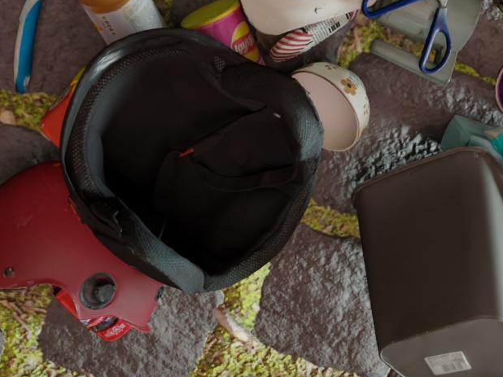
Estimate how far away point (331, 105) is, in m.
0.872
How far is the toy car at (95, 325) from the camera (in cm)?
97.8
